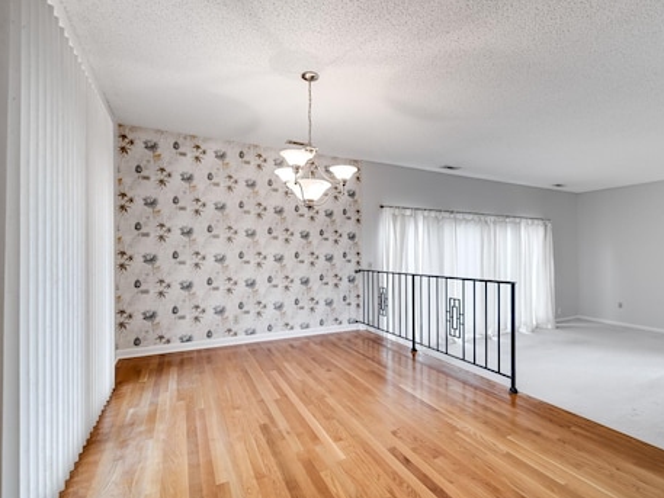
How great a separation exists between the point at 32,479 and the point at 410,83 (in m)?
2.98

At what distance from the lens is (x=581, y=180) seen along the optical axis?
5517mm

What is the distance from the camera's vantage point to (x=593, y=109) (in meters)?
2.86

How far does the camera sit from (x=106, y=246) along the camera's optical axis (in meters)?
2.75

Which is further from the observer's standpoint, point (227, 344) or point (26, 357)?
point (227, 344)

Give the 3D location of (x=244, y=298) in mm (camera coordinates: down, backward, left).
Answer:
(592, -4174, 1015)

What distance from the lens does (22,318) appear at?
1.34 m

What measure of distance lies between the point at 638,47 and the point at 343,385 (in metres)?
3.08

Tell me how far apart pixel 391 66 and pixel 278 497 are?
2.57 m

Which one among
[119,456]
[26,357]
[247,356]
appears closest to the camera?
[26,357]

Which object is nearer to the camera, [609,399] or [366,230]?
[609,399]

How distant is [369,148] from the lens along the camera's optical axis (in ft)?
13.9

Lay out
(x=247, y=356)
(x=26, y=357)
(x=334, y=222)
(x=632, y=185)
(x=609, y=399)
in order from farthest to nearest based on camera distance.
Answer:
(x=632, y=185) > (x=334, y=222) > (x=247, y=356) > (x=609, y=399) > (x=26, y=357)

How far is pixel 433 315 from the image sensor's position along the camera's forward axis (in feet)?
16.8

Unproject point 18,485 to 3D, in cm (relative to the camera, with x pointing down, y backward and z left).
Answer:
(82, -126, 108)

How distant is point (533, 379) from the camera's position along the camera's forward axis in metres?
3.23

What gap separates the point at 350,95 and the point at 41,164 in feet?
6.77

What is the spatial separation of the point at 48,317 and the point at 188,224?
2451mm

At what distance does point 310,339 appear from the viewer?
4.31 metres

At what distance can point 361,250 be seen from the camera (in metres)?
4.79

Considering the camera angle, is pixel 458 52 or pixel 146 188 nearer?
pixel 458 52

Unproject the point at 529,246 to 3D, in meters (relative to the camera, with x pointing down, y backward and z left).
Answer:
(-0.05, -5.92, -3.60)

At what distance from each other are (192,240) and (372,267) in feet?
7.75
